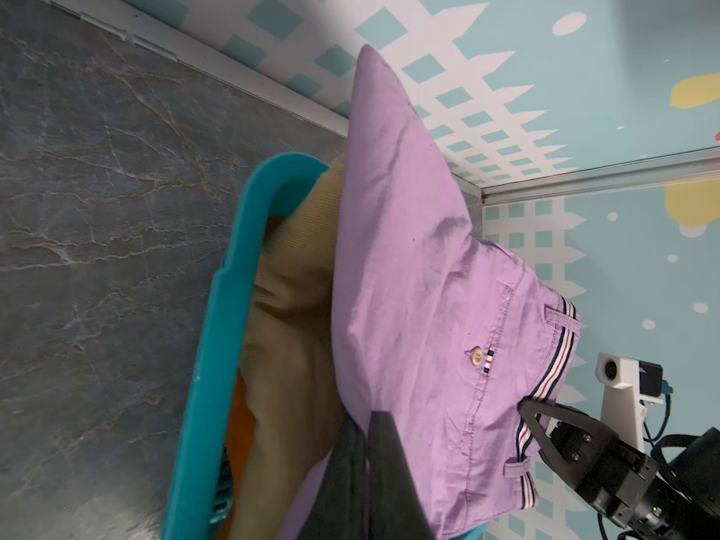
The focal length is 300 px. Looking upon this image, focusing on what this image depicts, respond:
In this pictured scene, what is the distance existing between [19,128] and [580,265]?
0.71 m

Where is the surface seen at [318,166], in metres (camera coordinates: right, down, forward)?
(-0.022, -0.052, 0.160)

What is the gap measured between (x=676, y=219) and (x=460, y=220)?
0.53 meters

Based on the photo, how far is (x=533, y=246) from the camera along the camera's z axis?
609 millimetres

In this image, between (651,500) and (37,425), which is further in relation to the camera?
(651,500)

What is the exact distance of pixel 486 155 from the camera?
466 millimetres

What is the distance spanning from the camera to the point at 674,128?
0.38 meters

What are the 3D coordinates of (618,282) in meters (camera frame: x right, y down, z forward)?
(0.448, 0.020, 0.518)

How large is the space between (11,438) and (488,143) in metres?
0.51

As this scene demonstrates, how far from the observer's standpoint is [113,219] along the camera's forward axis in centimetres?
18.1

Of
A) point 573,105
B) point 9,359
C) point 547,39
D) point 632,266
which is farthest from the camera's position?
point 632,266

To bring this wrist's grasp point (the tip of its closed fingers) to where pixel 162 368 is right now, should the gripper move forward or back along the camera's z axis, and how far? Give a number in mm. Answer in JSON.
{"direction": "forward", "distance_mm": 103}

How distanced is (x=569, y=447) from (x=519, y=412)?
2.60 inches

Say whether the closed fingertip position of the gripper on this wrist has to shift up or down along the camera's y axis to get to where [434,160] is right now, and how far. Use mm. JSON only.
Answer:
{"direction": "up", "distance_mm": 100}

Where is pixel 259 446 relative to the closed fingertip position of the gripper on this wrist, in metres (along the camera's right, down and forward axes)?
(-0.046, 0.025, 0.041)

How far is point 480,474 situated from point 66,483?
1.007 ft

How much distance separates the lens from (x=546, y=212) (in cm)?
59.3

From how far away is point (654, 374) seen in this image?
0.32m

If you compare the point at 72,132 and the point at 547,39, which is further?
the point at 547,39

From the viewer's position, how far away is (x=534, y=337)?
306mm

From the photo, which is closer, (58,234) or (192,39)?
(58,234)

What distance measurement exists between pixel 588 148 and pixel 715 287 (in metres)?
0.27

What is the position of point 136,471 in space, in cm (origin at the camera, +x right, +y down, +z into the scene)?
(-13.8, 11.6, 19.0)

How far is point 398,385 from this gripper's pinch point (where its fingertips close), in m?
0.02

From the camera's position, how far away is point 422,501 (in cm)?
23.6

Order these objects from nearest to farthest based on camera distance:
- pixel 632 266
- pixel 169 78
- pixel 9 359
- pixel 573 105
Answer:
pixel 9 359, pixel 169 78, pixel 573 105, pixel 632 266

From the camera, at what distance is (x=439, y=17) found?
0.710ft
